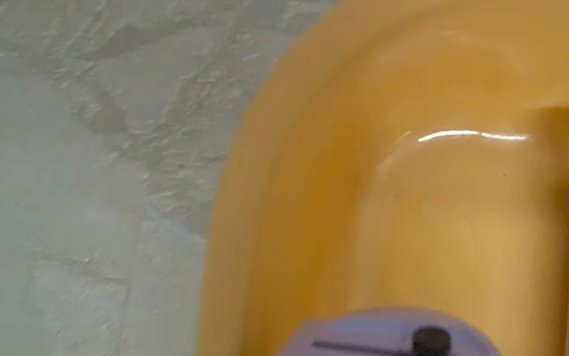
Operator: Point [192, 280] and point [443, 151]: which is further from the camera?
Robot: point [192, 280]
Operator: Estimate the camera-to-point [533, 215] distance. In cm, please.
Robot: approximately 13.0 centimetres
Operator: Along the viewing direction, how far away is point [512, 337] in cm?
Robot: approximately 13.3 centimetres
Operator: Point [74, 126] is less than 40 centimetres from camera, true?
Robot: yes
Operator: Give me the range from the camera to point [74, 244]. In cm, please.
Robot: approximately 17.0 centimetres
